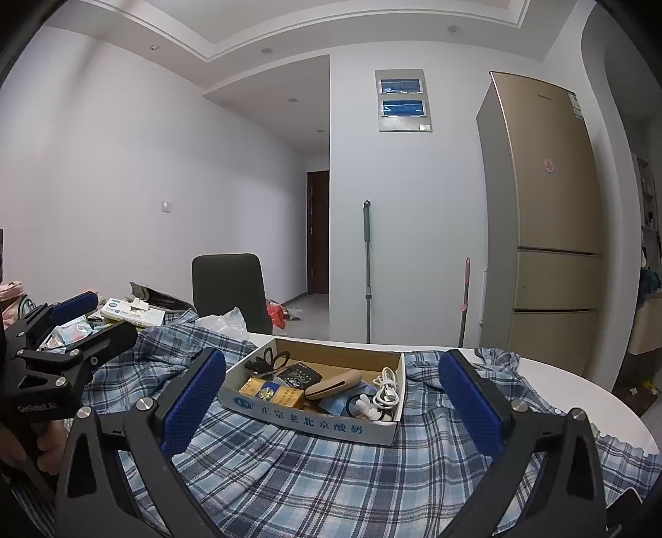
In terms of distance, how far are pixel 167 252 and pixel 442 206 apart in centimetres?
195.5

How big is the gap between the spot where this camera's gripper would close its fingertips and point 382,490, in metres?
0.177

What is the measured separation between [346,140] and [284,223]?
231.2cm

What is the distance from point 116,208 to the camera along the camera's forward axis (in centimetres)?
118.9

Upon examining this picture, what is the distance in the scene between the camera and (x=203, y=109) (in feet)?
5.870

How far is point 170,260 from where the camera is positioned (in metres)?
1.722

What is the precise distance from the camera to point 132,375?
0.315m

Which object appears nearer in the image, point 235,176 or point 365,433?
point 365,433

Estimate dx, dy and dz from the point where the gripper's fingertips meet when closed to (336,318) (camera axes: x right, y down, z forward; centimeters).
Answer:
(4.0, 22.5, 143.2)

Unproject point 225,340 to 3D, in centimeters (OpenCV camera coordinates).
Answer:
(-19.9, 12.2, 44.6)

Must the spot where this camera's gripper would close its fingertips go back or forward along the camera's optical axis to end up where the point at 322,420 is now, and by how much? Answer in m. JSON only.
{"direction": "forward", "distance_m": 0.120}

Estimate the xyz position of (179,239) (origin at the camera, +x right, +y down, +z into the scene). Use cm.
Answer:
(-122.6, -30.3, 180.5)

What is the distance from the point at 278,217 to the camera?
3.421 meters

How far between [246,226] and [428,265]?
6.772ft

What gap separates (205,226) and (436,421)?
2.311m

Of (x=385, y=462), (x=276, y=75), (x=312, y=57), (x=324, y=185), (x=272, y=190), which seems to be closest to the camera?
(x=385, y=462)

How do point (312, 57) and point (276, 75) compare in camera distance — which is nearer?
point (312, 57)

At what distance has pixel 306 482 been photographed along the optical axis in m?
0.186

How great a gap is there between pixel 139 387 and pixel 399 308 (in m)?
1.357

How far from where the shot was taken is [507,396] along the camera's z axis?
0.246m

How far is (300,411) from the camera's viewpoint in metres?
0.255

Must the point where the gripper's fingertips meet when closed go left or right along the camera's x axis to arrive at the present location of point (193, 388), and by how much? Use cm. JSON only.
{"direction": "left", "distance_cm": 5.4}

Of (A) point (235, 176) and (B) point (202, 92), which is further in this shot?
(A) point (235, 176)

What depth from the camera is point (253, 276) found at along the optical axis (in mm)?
1181

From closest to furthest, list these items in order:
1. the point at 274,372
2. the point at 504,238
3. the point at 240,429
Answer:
the point at 240,429 → the point at 274,372 → the point at 504,238

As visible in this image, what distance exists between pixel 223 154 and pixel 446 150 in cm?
205.8

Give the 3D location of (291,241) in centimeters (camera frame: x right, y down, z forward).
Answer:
(-58.8, -53.7, 380.7)
